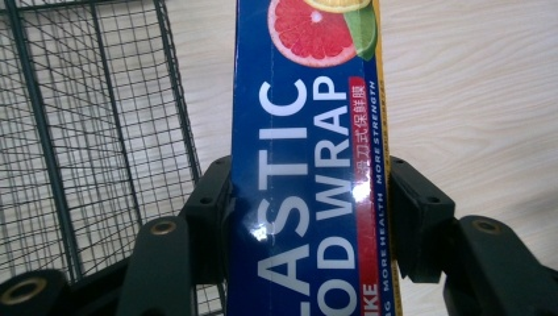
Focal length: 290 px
Operator: I'd like the distance from the camera to pixel (x=273, y=283). A rough figure will do.
Robot: 3 inches
Operator: How far is the plastic wrap box seen at (x=305, y=163) from me, looking through this camera? A rough figure will do.
Robot: 3 inches
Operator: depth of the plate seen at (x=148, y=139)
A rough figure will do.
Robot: no plate in this image
